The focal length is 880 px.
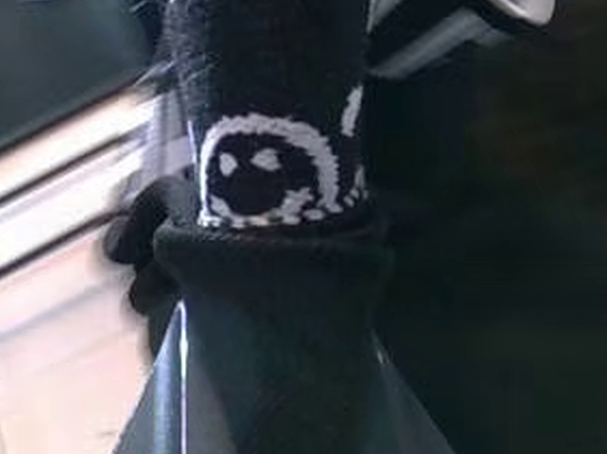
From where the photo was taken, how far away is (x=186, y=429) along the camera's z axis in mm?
72

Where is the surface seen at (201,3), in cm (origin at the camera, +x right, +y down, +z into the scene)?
(-0.8, -1.8, 6.7)

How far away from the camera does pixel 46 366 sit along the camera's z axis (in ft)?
3.25

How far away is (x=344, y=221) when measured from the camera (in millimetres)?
77

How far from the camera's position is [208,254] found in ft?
0.24

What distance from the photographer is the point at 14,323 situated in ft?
3.39

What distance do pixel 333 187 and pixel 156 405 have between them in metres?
0.03

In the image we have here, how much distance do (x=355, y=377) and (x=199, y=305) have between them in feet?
0.05

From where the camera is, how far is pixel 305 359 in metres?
0.07

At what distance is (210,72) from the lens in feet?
0.23

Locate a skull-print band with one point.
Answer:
[275,139]

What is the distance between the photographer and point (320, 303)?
0.07m

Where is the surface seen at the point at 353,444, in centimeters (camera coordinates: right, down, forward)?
(0.4, 1.8, 7.3)
